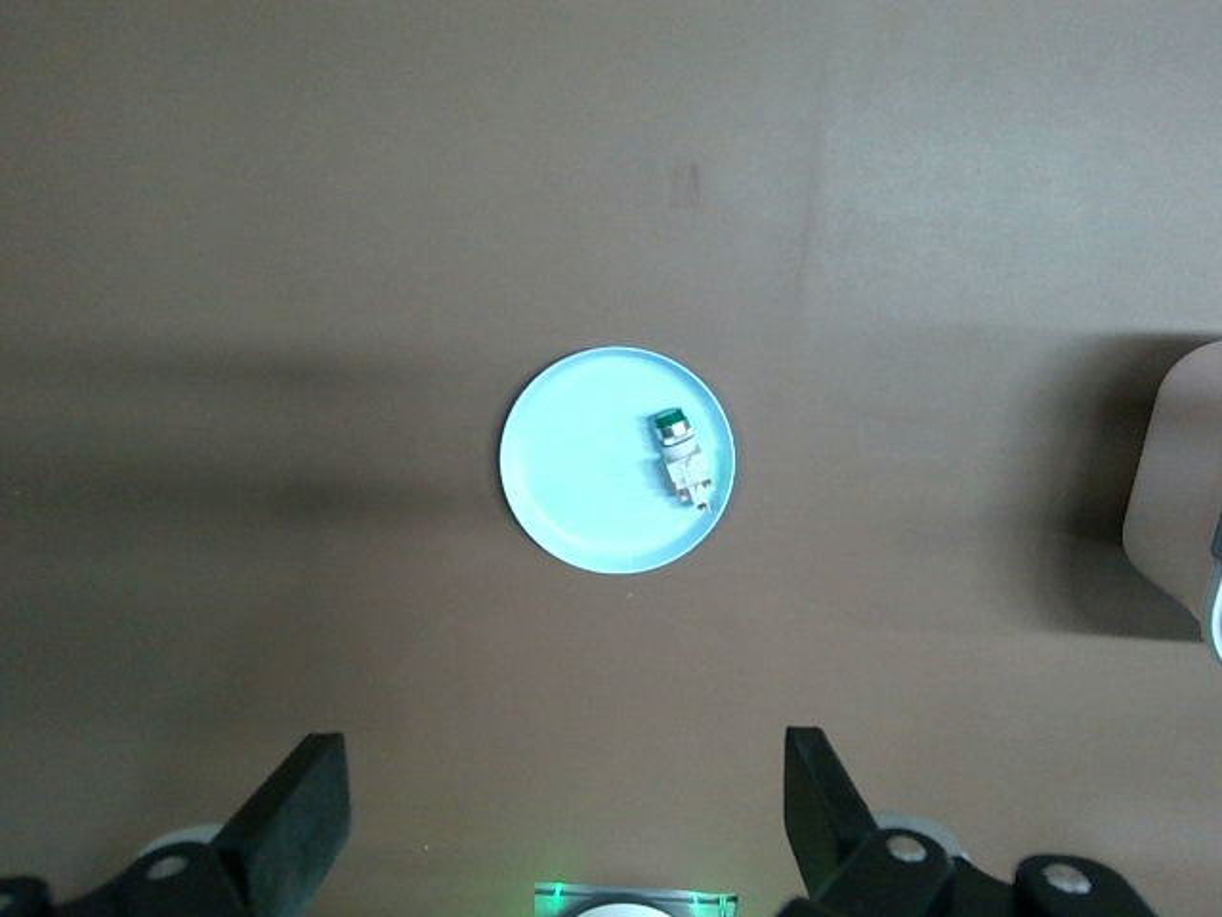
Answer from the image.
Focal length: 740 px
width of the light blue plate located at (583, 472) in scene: 184 millimetres
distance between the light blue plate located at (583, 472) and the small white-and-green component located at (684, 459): 86 millimetres
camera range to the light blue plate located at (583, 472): 597 millimetres
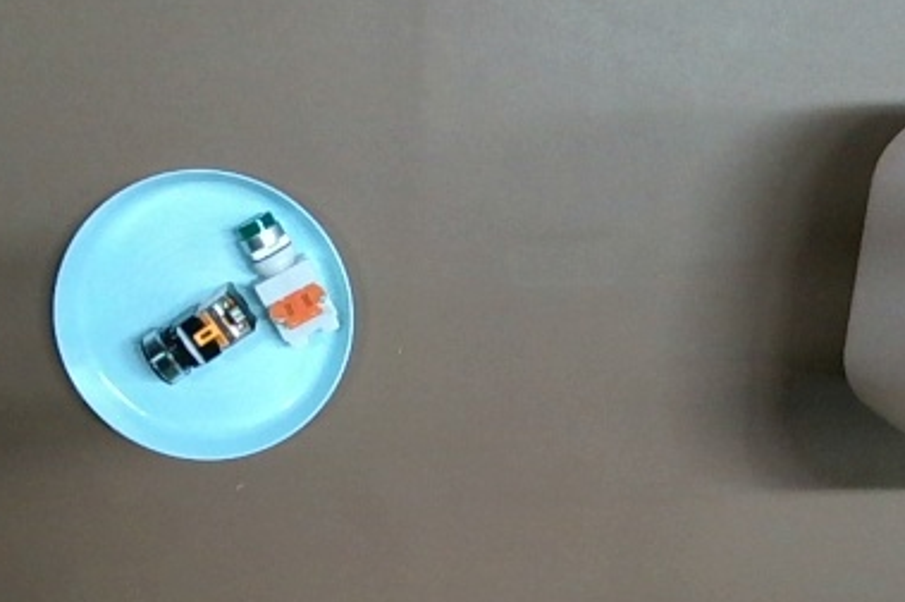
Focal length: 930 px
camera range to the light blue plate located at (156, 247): 571 millimetres
